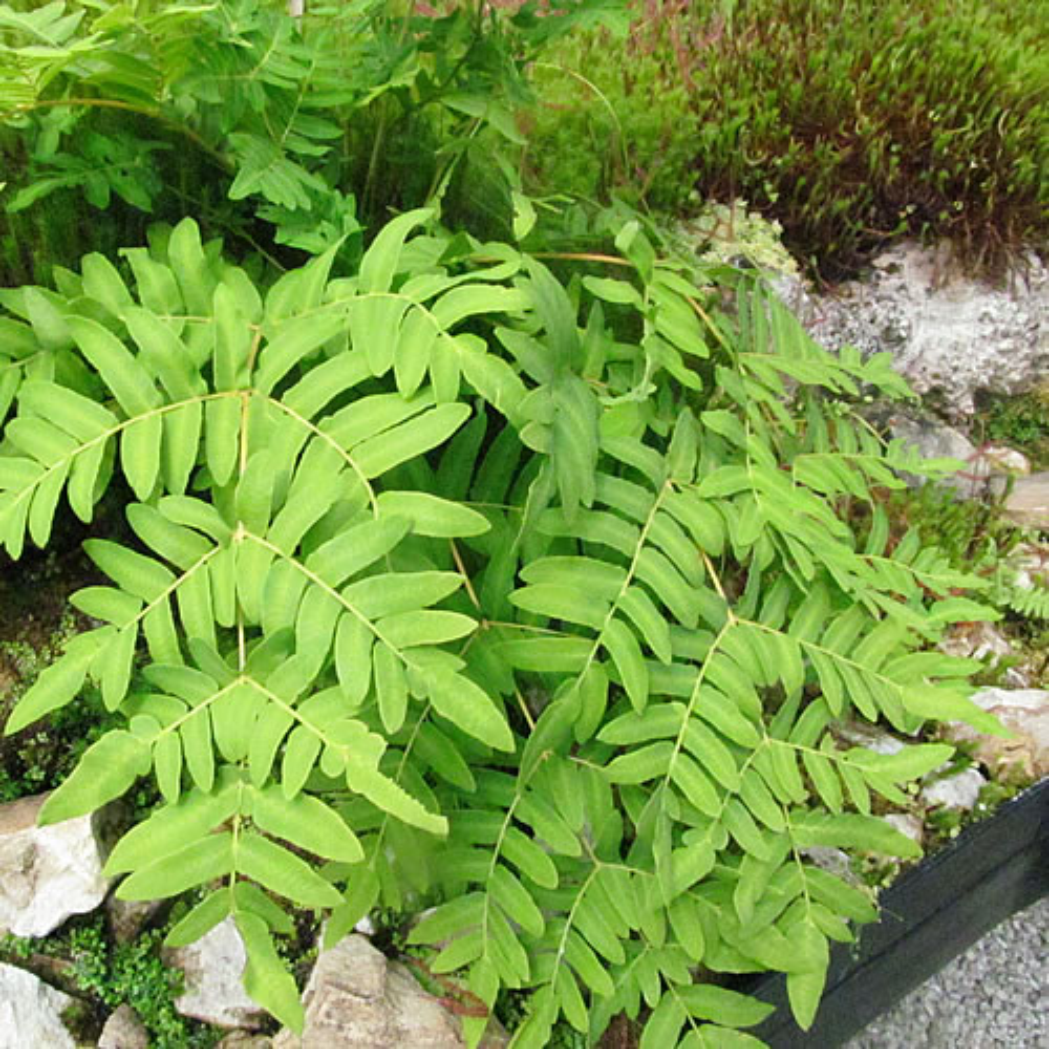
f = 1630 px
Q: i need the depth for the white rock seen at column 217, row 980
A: 1.39 metres
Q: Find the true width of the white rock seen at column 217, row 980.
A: 0.08 metres
